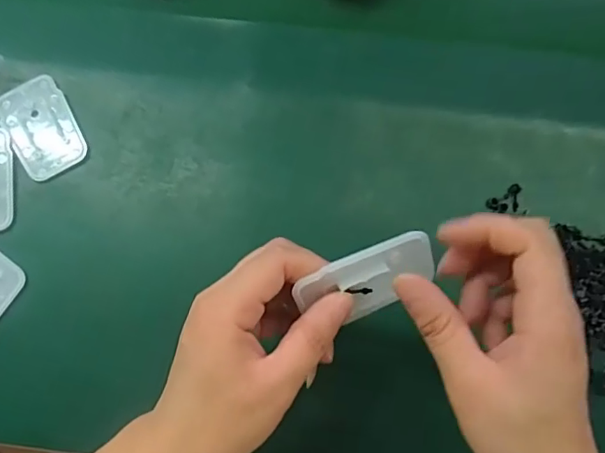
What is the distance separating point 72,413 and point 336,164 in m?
0.235

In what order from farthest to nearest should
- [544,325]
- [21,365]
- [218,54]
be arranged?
[218,54]
[21,365]
[544,325]

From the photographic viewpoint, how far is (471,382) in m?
0.237

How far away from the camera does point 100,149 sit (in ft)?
1.186

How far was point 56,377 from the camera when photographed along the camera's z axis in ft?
1.125

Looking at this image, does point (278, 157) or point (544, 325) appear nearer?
point (544, 325)

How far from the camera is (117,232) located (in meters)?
0.353

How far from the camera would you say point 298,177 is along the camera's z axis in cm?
36.8

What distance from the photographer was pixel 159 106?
1.206 feet

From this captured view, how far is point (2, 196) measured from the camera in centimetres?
35.0

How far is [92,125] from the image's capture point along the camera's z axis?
364 millimetres

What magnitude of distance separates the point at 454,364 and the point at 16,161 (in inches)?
11.80

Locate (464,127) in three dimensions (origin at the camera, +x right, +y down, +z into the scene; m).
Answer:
(0.109, -0.067, 0.370)

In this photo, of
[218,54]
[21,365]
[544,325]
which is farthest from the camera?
[218,54]

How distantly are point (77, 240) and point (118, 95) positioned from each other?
102 millimetres

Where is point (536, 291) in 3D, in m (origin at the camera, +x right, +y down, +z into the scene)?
(0.097, 0.027, 0.228)

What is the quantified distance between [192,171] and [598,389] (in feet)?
0.952

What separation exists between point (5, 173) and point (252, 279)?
213 mm

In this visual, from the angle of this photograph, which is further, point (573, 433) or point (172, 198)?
point (172, 198)

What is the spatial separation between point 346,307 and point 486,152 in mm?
170

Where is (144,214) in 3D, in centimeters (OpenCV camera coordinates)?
(-10.4, -0.8, 35.5)

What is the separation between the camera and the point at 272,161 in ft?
1.205

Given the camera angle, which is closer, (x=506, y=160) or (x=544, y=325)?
(x=544, y=325)
